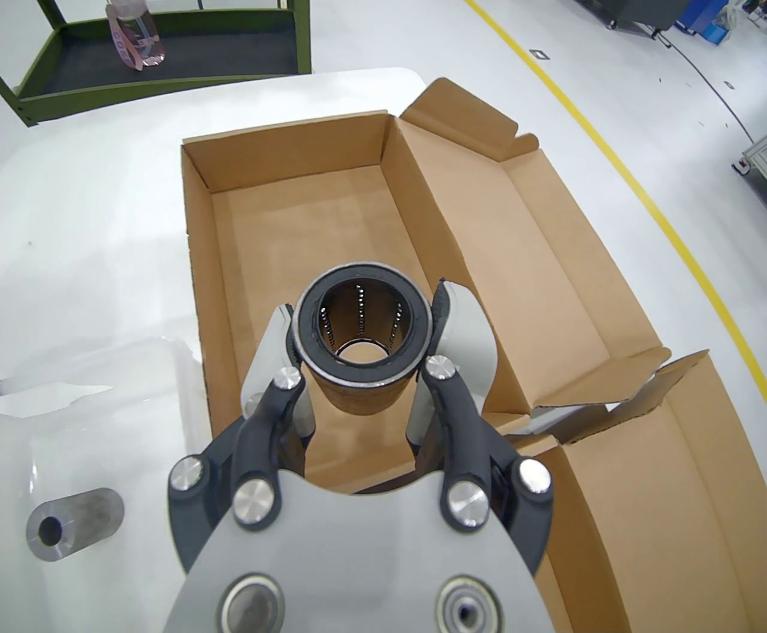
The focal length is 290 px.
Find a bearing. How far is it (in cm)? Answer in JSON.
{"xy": [362, 384], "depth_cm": 9.5}
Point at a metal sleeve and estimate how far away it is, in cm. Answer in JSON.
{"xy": [74, 523], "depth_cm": 16.3}
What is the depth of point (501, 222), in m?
0.310
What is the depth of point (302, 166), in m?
0.318
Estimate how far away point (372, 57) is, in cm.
142.7
